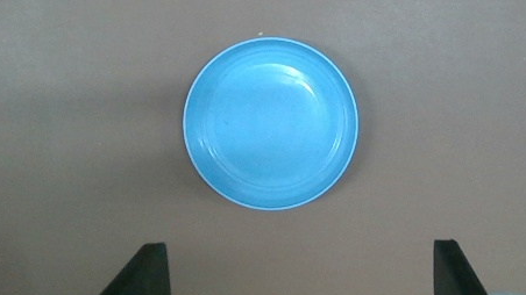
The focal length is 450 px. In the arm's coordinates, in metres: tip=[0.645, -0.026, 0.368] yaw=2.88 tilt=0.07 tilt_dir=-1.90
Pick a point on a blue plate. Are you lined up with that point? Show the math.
Blue plate: pixel (270, 112)
Going straight down, the gripper lands at: (317, 121)
Gap right in the picture ≈ -0.054 m
Gap up in the picture ≈ 0.012 m
Picture right, in the arm's axes = (cos(yaw), sin(yaw)) = (cos(2.88), sin(2.88)) = (-0.966, 0.259)
Picture up, in the arm's axes = (-sin(yaw), cos(yaw)) = (-0.259, -0.966)
Move = gap right · picture right + gap up · picture up = -0.054 · (-0.966, 0.259) + 0.012 · (-0.259, -0.966) = (0.049, -0.026) m
Target = tip + move = (0.645, -0.026) + (0.049, -0.026) = (0.694, -0.052) m
Length of the move = √(0.049² + (-0.026)²) = 0.055 m
Lined up (within 0.02 m)? 0.055 ≥ 0.02, so no
